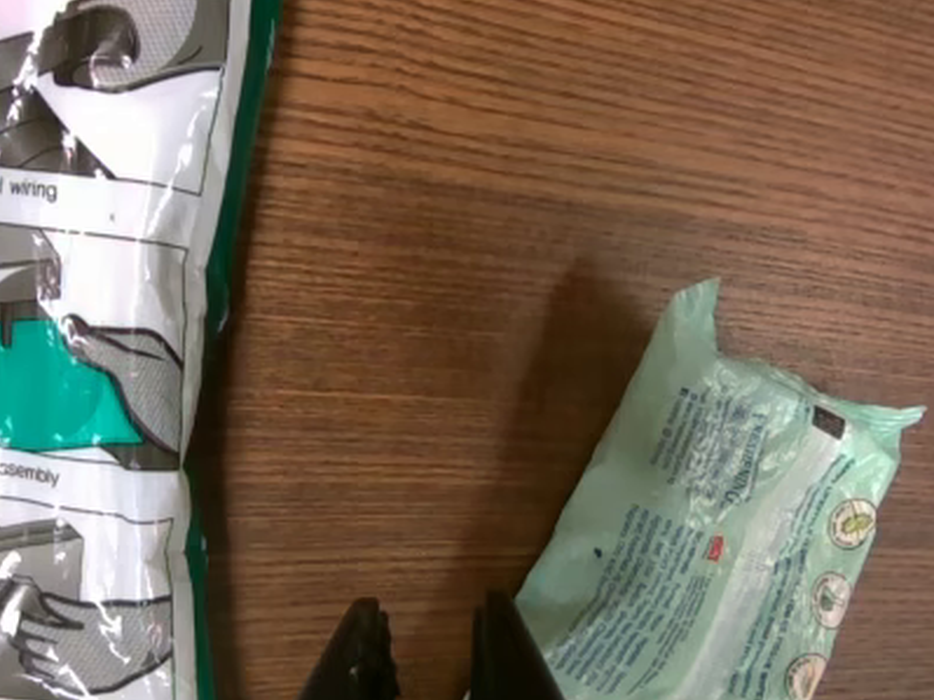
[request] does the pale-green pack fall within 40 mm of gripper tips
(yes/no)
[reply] no
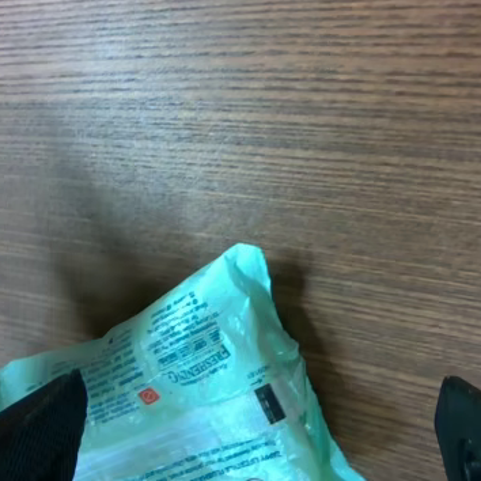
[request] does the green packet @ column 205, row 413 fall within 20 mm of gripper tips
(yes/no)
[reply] no
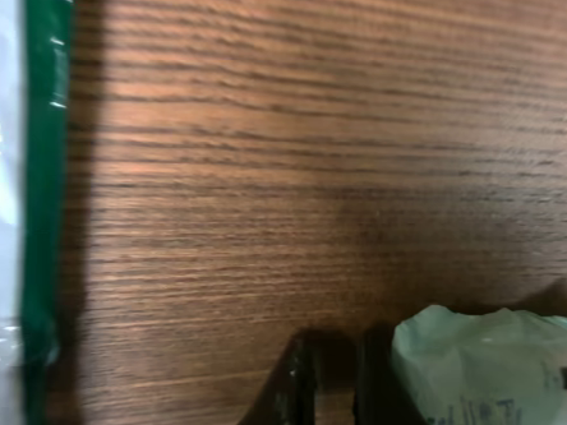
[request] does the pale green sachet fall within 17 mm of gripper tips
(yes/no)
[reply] no
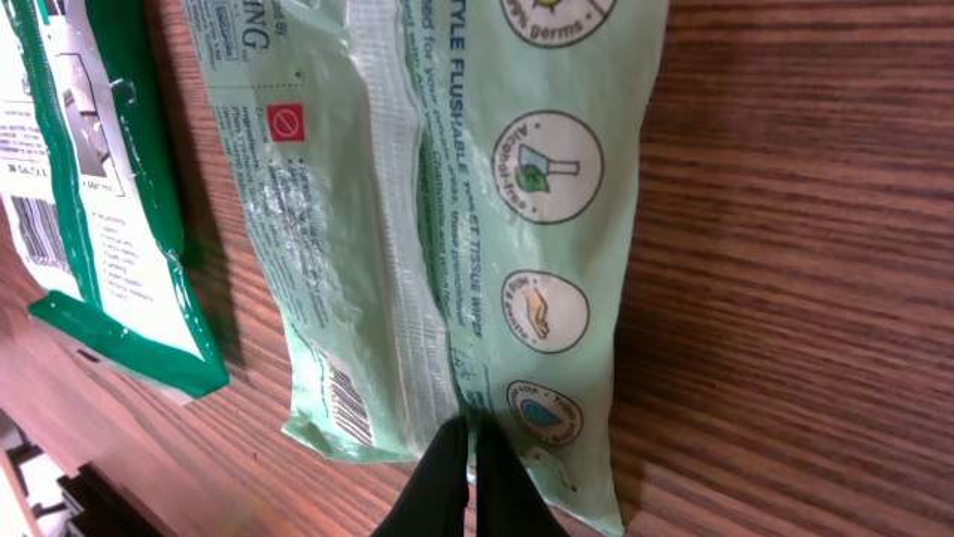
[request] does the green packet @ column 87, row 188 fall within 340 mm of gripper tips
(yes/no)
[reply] yes
